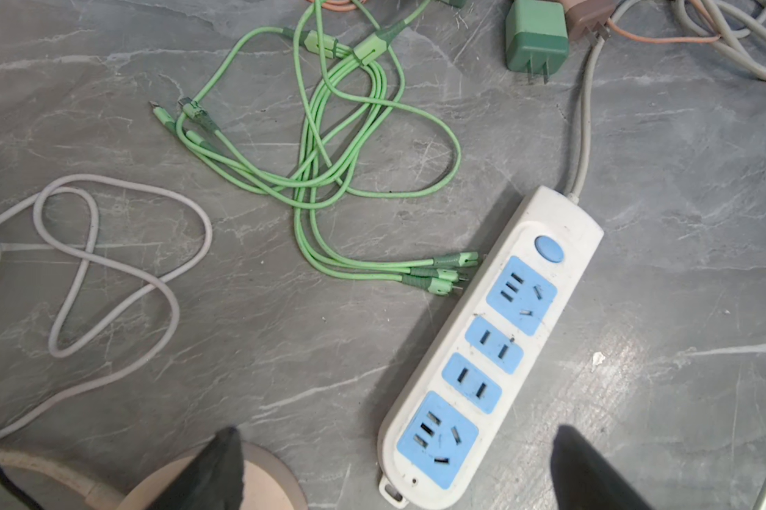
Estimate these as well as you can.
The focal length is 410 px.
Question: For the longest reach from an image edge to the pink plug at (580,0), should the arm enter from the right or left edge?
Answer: left

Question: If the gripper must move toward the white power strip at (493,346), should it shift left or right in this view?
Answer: right

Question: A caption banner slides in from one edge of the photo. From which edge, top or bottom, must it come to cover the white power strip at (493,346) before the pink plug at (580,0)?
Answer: bottom

